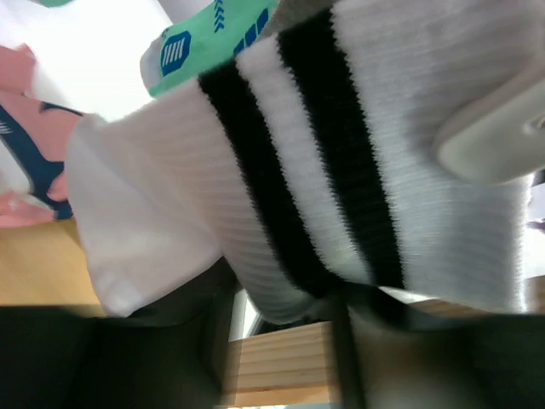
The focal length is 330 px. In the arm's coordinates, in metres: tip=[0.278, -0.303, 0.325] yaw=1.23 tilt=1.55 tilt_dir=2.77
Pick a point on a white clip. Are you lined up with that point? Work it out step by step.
White clip: at (490, 136)
Going straight down, the gripper lands at: (28, 354)
Offset right in the picture ≈ -0.036 m (as if seen from straight overhead; perspective puts the point's pixel right of the landing spot)
Offset up in the picture ≈ -0.022 m (as if seen from straight overhead; perspective puts the point's pixel above the landing spot)
Picture right, in the arm's axes = (cos(yaw), sin(yaw)) = (cos(1.23), sin(1.23)) = (0.334, 0.942)
Picture up, in the arm's axes = (-sin(yaw), cos(yaw)) = (-0.942, 0.334)
Move = offset right × picture right + offset up × picture up = -0.036 × (0.334, 0.942) + (-0.022) × (-0.942, 0.334) = (0.009, -0.041) m
Target = tip + move = (0.278, -0.303) + (0.009, -0.041) = (0.287, -0.344) m
Length of the move = √(0.009² + (-0.041)²) = 0.042 m
Lined up (within 0.02 m)? 0.042 ≥ 0.02, so no
